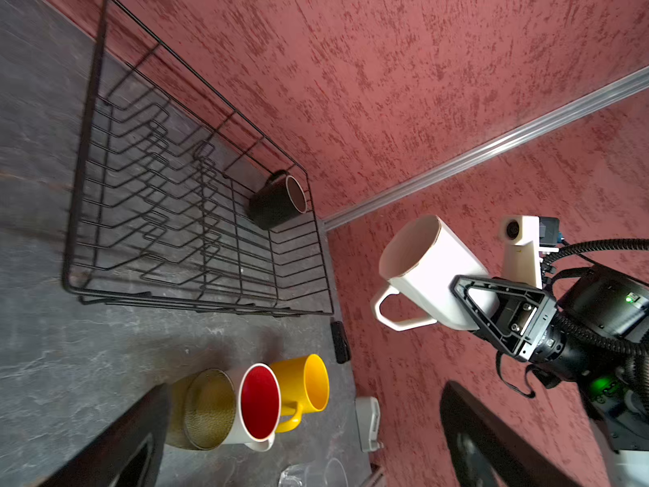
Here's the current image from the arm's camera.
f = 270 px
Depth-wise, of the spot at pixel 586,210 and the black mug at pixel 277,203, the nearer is the black mug at pixel 277,203.
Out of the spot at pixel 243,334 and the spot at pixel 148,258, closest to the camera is the spot at pixel 148,258.
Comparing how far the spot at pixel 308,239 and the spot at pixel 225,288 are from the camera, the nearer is the spot at pixel 225,288.
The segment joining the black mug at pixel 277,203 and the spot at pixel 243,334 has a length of 24.4 centimeters.
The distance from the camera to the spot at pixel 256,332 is 50.7 centimeters.
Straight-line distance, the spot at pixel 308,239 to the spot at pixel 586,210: 72.1 centimeters.
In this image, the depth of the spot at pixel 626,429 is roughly 29.6 centimeters.
